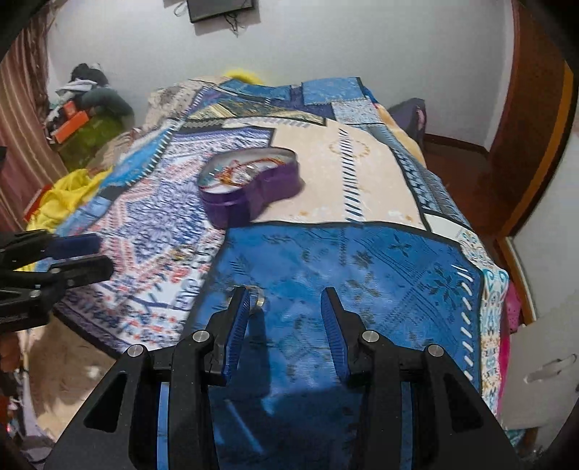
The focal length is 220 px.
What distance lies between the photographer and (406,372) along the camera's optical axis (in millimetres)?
60

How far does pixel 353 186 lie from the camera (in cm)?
20.2

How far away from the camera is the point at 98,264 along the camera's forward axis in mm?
115

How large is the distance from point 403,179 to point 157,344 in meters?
0.265

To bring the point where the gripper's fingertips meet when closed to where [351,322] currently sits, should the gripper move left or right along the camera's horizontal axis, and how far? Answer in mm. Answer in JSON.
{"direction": "right", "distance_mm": 28}

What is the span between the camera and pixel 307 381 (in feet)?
0.324

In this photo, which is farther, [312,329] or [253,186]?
[253,186]

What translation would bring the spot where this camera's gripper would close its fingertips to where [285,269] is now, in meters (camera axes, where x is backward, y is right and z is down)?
(-0.018, 0.001, -0.017)

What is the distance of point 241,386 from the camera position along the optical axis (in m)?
0.101

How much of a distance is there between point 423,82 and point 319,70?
0.730 metres

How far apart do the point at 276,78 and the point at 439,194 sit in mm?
1363

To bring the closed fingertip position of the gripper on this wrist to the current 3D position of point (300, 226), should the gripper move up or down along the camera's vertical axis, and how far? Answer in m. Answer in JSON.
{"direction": "up", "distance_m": 0.046}

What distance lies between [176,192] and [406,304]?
0.249 meters

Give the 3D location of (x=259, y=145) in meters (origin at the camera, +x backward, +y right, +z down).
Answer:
(-0.290, -0.032, -0.130)

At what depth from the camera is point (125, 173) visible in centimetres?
27.3

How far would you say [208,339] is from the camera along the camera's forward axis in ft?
0.242

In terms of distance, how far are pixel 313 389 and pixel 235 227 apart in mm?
136

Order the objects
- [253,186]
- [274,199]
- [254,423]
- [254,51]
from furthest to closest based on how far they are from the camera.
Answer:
[254,51] → [274,199] → [253,186] → [254,423]

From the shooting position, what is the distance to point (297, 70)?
3.586ft

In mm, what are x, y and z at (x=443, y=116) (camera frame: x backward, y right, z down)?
(-1155, 1206, -921)

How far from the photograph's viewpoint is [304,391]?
9.6 centimetres

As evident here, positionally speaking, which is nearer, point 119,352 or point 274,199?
point 119,352

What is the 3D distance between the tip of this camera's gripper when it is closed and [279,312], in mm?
8

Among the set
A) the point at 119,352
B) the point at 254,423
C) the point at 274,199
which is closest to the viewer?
the point at 254,423

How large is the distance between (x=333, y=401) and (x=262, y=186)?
0.546 ft

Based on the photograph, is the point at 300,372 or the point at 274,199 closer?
the point at 300,372

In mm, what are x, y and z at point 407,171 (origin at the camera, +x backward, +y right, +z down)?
(-224, 147, -79)
